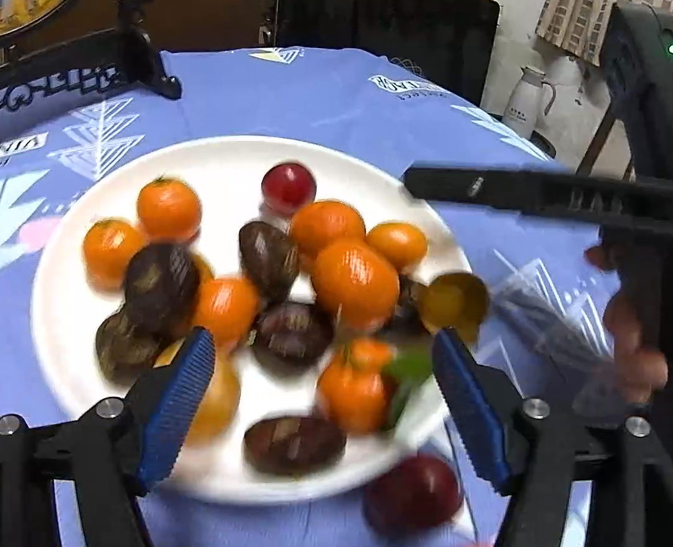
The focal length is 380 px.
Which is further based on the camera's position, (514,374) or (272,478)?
(514,374)

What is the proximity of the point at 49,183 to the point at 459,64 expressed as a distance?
157.6 cm

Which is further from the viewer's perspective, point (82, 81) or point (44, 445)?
point (82, 81)

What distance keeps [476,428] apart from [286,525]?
0.365 feet

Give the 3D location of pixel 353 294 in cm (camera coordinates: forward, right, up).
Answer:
(17.0, 0.8, -0.9)

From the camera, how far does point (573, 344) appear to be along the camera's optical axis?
0.793 ft

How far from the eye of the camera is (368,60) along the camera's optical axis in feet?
2.048

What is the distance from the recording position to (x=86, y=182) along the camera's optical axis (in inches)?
10.75

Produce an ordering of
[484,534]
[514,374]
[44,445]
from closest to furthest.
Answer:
[44,445] → [484,534] → [514,374]

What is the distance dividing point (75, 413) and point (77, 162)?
27.4cm

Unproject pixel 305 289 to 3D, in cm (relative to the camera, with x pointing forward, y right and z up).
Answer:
(23.2, -1.9, -1.0)

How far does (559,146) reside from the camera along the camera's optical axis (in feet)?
4.311

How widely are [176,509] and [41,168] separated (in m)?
0.328

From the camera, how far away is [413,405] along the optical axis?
0.168m

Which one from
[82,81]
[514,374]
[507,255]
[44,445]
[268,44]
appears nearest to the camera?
[44,445]

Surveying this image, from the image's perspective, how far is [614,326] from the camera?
146 mm

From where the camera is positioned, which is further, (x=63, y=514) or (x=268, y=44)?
(x=268, y=44)

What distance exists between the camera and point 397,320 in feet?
0.668

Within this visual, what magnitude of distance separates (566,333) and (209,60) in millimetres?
612

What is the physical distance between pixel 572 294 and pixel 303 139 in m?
0.303

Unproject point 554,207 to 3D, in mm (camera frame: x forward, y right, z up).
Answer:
(115, 76, 21)

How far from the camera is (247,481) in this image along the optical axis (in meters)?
0.130

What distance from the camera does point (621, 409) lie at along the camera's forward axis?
200mm
